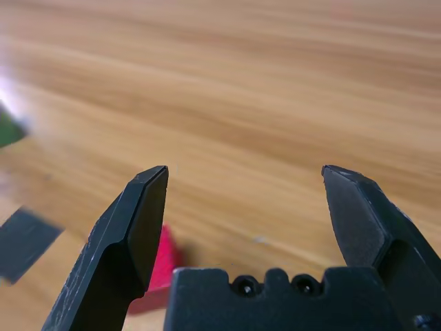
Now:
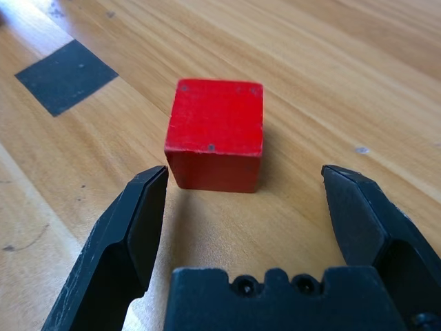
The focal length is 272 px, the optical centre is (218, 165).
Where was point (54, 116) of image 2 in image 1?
[12, 284]
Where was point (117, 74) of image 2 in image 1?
[63, 230]
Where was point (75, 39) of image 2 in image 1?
[22, 205]
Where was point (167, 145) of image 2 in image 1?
hidden
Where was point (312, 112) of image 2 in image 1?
[216, 223]
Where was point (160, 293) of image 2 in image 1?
out of view
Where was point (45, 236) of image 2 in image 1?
out of view
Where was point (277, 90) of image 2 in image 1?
[188, 211]
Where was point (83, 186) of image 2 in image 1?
out of view
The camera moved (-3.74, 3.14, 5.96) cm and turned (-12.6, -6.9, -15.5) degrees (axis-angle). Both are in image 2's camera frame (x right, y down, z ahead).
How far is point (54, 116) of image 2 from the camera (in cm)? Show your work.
In image 1: (12, 284)
Lens distortion: small
Without the rotation = (12, 284) rotated by (12.6, 6.9, 15.5) degrees = (54, 166)
Disparity in y = 166 - 116 = 50 px
Pixels from centre = 166 - 165 = 1 px
Depth = (focal length * move down - pixels from centre * move ahead) / disparity = (272 * 3.14 - 1 * 5.96) / 50 = (854.08 - 5.96) / 50 = 848.12 / 50 = 17.0 cm
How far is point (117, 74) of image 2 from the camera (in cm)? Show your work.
In image 1: (63, 230)
Lens distortion: small
Without the rotation = (63, 230) rotated by (12.6, 6.9, 15.5) degrees = (102, 131)
Disparity in y = 131 - 74 = 57 px
Pixels from centre = 131 - 165 = -34 px
Depth = (focal length * move down - pixels from centre * move ahead) / disparity = (272 * 3.14 - (-34) * 5.96) / 57 = (854.08 - (-202.64)) / 57 = 1056.72 / 57 = 18.5 cm
